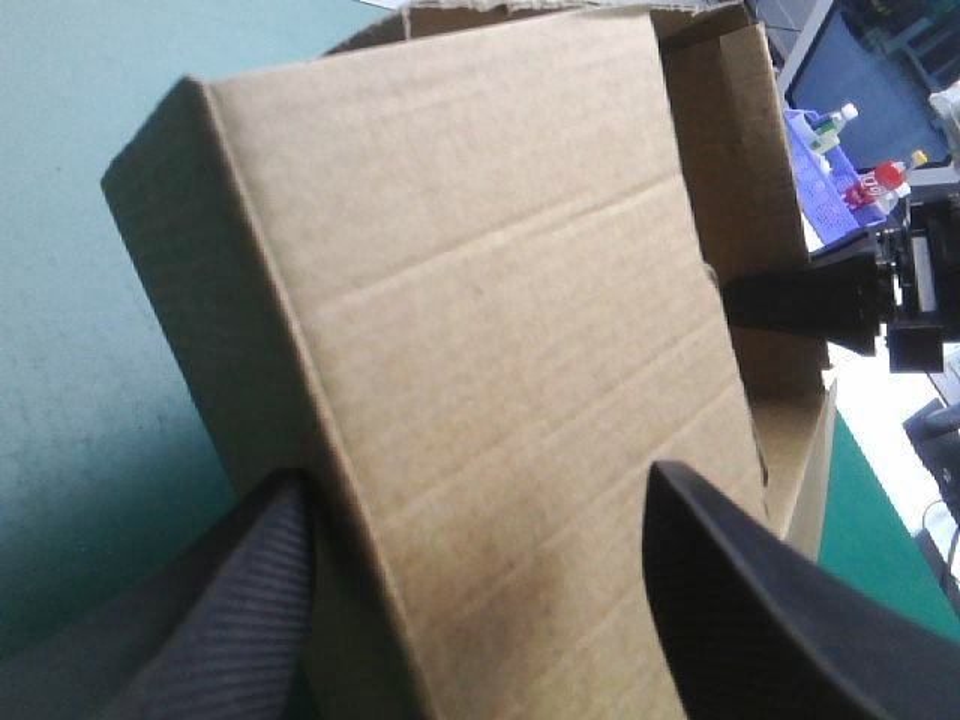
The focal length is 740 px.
how far to the box near (417,255) from gripper tips in each direction
No need to be exact.
1cm to the left, 4cm up, 2cm forward.

